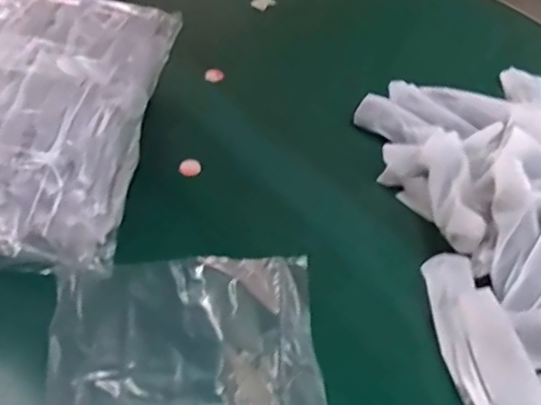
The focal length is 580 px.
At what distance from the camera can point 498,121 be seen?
0.689m

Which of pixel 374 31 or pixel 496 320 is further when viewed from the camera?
pixel 374 31

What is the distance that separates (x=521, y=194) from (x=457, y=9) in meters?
0.385

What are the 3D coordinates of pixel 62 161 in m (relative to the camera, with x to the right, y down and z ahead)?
(-0.180, -0.035, 0.504)

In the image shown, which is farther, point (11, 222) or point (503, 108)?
point (503, 108)

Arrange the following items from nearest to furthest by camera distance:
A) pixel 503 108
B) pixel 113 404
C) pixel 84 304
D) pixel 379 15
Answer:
pixel 113 404
pixel 84 304
pixel 503 108
pixel 379 15

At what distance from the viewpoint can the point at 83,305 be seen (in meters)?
0.531

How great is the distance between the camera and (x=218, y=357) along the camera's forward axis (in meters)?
0.511

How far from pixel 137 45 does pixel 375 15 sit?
0.377m

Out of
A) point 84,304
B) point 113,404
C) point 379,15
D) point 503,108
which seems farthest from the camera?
point 379,15

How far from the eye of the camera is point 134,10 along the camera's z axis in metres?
0.661

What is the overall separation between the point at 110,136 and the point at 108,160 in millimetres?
26

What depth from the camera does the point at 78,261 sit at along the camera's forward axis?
0.518 metres

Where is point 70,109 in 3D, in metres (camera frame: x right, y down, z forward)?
(-0.183, -0.085, 0.534)

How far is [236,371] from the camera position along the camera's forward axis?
1.634 ft

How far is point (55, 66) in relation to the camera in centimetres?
56.9

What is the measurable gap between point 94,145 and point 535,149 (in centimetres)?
44.0

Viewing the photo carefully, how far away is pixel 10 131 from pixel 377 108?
0.408 m

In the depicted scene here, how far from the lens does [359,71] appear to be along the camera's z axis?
0.849m

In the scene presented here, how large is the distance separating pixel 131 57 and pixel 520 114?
0.435m

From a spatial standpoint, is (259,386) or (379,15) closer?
(259,386)

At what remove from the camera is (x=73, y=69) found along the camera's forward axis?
574 millimetres

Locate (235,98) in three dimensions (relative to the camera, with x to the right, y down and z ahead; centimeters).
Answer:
(-4.7, -13.9, 80.0)
